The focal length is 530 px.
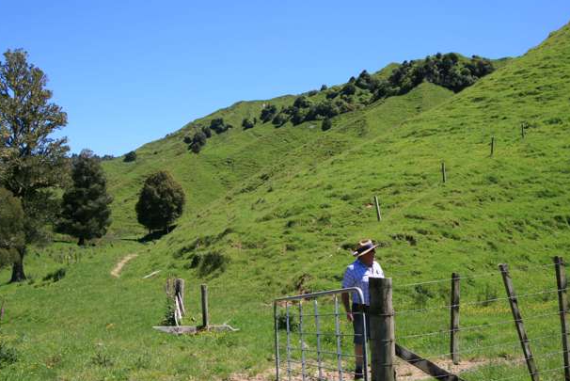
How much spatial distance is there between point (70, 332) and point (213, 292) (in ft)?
30.8

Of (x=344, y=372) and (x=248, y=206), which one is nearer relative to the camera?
(x=344, y=372)

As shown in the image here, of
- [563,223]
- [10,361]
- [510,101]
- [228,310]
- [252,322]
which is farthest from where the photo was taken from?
[510,101]

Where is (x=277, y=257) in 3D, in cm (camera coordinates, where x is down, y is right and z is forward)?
(399, -48, 3147)

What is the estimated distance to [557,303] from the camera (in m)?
18.6

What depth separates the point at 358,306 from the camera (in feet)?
25.2

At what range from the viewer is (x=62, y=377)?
11.6 meters

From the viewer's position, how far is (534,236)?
2778 cm

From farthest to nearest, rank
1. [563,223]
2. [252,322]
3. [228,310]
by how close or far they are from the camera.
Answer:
[563,223]
[228,310]
[252,322]

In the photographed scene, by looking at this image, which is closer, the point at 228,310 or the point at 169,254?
the point at 228,310

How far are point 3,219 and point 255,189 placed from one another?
28.9 meters

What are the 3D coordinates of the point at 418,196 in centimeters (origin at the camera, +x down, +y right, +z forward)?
(38, 891, 3522)

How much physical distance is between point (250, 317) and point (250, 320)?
0.82 m

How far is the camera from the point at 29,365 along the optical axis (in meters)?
12.3

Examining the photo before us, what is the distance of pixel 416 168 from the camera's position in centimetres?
4132

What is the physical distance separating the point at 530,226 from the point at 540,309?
37.9ft

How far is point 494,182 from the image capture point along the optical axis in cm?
3461

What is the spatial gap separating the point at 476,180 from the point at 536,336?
22752 millimetres

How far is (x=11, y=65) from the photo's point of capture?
44.5 m

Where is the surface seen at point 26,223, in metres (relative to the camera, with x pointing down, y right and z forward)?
(2.74, -21.43, 43.78)

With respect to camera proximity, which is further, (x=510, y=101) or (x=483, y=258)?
(x=510, y=101)

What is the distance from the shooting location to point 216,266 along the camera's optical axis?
33.6 meters

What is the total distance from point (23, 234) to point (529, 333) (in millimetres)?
38971
